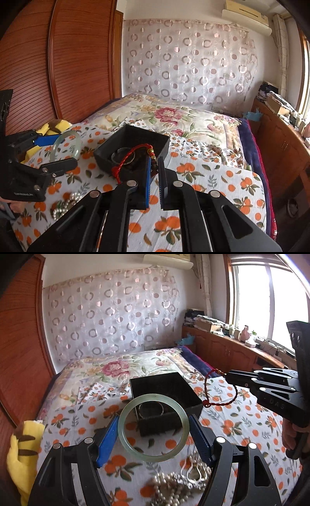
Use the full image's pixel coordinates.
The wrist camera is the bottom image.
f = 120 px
(1) What distance separates the silver hair comb at [178, 484] from the camera?
[A] 0.13 metres
[B] 0.09 metres
[C] 0.04 metres
[D] 0.06 metres
Solution: [A] 0.13 metres
(2) How far back from the lens is pixel [112, 343]?
[A] 1.84 metres
[B] 0.94 metres
Solution: [A] 1.84 metres
(3) What distance is pixel [236, 384] from the camera at?
[A] 0.24 metres
[B] 0.14 metres
[C] 0.41 metres
Solution: [B] 0.14 metres
(4) Guess how far the orange-print cloth at [242, 428] is from the lens.
[A] 0.40 metres
[B] 0.73 metres
[C] 0.21 metres
Solution: [C] 0.21 metres
